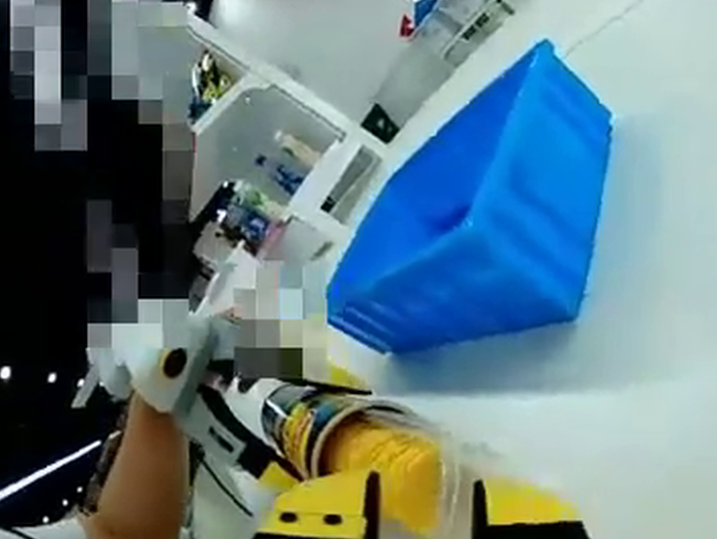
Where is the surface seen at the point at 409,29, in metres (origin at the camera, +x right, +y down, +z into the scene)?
(0.290, -1.609, 2.550)

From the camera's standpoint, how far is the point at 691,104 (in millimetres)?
170

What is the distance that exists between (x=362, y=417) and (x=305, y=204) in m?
1.031

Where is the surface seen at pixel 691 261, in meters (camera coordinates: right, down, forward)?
(0.129, -0.003, 0.131)

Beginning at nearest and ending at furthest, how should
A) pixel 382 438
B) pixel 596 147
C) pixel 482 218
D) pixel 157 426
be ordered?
pixel 482 218 → pixel 382 438 → pixel 596 147 → pixel 157 426

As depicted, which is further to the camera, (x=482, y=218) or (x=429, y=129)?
(x=429, y=129)

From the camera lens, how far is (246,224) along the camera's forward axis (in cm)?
146.1

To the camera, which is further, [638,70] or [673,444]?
[638,70]

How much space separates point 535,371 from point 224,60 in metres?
1.387

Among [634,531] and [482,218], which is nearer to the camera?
[634,531]

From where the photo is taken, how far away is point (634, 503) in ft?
0.332

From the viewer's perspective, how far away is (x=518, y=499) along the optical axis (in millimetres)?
83

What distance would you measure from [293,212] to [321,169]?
6.63 inches

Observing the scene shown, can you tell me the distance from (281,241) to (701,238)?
1.255 m

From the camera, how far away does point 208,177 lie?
1515 millimetres

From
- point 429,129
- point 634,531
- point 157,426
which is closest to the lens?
point 634,531

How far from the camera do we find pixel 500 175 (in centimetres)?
16.8

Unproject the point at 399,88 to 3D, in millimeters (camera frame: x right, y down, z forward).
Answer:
(195, -971, 2157)

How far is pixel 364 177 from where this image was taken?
1.461m

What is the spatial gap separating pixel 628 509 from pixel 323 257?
1081 mm

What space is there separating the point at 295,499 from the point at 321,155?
1372mm

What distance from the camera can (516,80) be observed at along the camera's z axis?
252 millimetres

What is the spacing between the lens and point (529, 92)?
0.630ft
